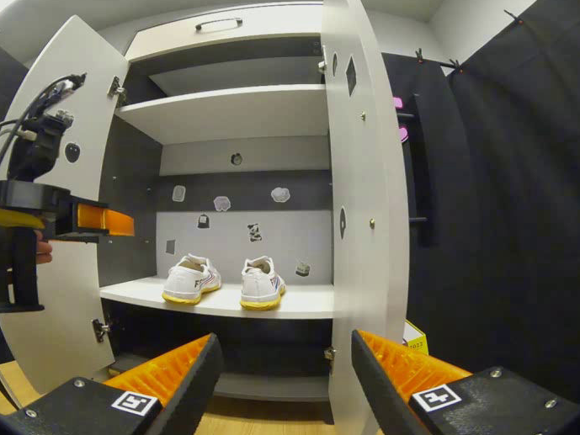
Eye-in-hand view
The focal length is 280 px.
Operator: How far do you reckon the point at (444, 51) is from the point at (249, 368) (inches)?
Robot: 87 in
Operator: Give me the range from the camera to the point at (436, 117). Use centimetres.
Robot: 85 cm
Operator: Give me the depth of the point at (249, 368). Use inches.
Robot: 20 in
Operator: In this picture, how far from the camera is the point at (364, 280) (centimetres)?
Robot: 22 cm
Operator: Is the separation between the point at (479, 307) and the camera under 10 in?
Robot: No
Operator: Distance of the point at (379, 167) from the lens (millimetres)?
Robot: 183 mm
